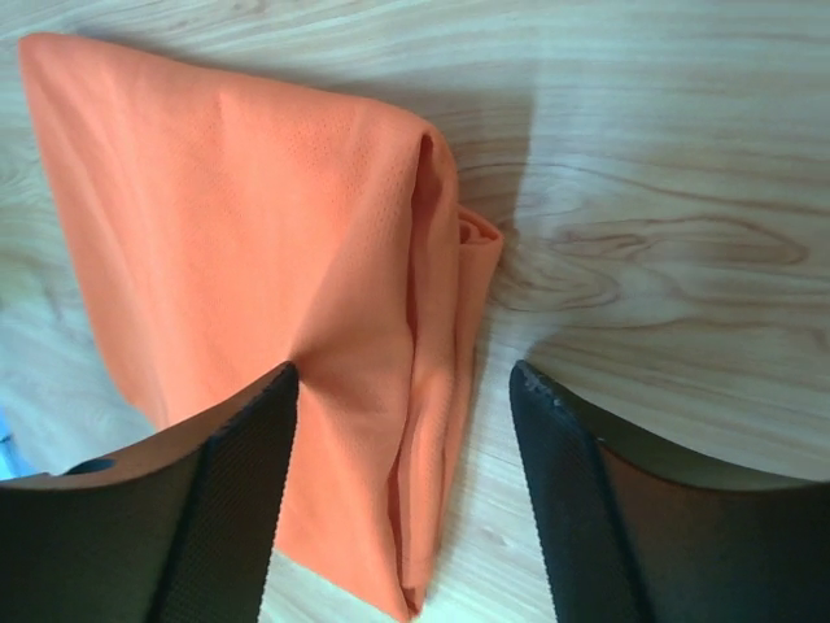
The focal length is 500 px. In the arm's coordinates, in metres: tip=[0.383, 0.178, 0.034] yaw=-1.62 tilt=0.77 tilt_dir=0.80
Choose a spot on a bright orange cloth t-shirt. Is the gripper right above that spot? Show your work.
Bright orange cloth t-shirt: at (254, 223)
Spot straight below the gripper: (405, 378)
Gap right in the picture ≈ -0.061 m
Gap up in the picture ≈ 0.038 m
Picture right, in the arm's axes = (cos(yaw), sin(yaw)) = (cos(-1.62), sin(-1.62)) = (-0.049, -0.999)
Picture up, in the arm's axes = (-sin(yaw), cos(yaw)) = (0.999, -0.049)
Move = gap right × picture right + gap up × picture up = -0.061 × (-0.049, -0.999) + 0.038 × (0.999, -0.049) = (0.041, 0.059) m
New position = tip + move = (0.383, 0.178) + (0.041, 0.059) = (0.424, 0.237) m
Length of the move = √(0.041² + 0.059²) = 0.072 m
Lined up (within 0.02 m)? 0.072 ≥ 0.02, so no
